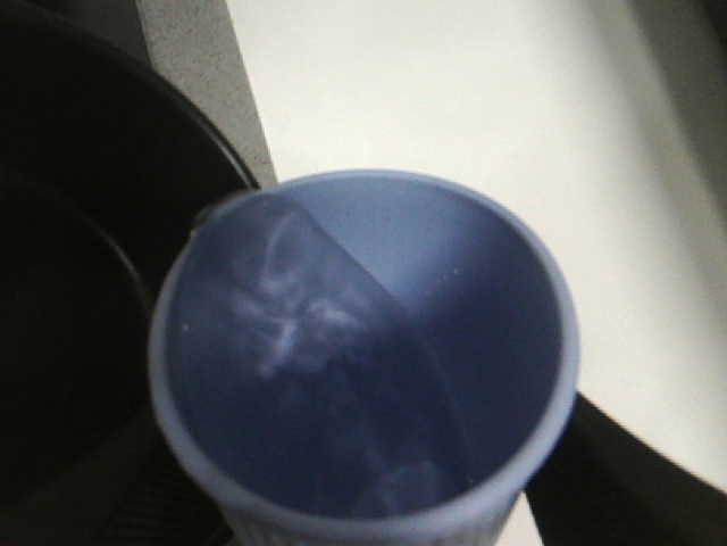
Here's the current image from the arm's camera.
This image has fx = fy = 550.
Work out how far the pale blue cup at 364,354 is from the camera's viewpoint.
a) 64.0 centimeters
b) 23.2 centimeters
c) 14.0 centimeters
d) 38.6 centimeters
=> c)
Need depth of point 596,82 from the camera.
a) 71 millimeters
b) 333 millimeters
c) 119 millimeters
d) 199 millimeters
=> b)
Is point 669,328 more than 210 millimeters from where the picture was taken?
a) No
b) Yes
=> b)
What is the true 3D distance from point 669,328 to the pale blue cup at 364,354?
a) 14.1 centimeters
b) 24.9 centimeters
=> b)
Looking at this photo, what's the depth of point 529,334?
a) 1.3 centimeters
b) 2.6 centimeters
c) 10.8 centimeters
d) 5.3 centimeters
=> c)
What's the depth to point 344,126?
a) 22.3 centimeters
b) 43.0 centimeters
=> b)
